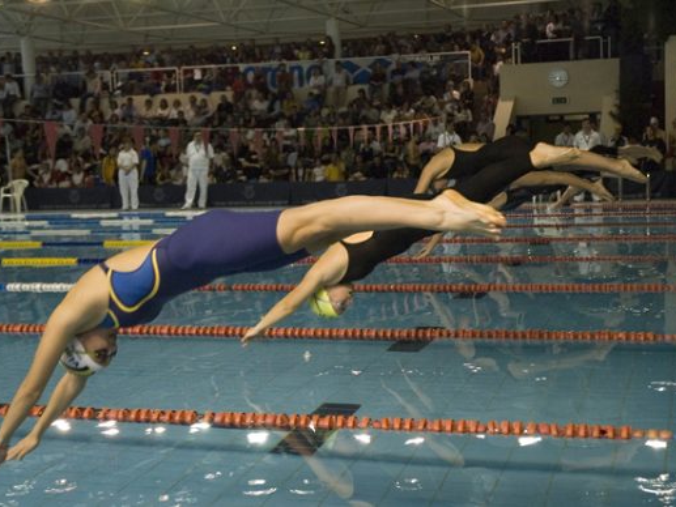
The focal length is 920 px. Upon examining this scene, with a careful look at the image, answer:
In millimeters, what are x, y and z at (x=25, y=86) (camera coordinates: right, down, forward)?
(-7406, -3951, 21838)

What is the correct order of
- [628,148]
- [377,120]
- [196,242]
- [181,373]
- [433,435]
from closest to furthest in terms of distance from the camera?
[196,242] → [433,435] → [181,373] → [628,148] → [377,120]

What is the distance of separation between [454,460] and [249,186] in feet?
47.2

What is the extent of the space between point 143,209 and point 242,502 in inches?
597

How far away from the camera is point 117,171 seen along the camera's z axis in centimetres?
1921

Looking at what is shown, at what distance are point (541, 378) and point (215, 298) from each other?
140 inches

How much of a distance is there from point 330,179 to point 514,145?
11.7 meters

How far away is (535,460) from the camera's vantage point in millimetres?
3631

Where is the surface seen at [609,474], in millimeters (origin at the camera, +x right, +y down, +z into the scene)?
(1010, 823, 3433)

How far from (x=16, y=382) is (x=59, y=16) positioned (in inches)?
834

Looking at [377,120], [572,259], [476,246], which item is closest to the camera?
[572,259]

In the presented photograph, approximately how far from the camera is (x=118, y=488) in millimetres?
3521

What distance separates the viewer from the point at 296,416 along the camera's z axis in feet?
13.5

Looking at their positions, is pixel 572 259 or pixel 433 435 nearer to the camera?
pixel 433 435

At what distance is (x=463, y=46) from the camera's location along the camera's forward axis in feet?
72.0

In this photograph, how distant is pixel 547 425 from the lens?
12.3ft

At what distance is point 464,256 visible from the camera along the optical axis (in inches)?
366

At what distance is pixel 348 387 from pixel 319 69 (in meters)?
15.8

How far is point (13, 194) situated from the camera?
60.4 feet

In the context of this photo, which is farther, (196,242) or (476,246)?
(476,246)

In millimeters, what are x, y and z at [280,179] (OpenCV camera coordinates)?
(-1134, -1456, 18182)

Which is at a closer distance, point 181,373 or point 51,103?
point 181,373

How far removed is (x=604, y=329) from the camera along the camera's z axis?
229 inches
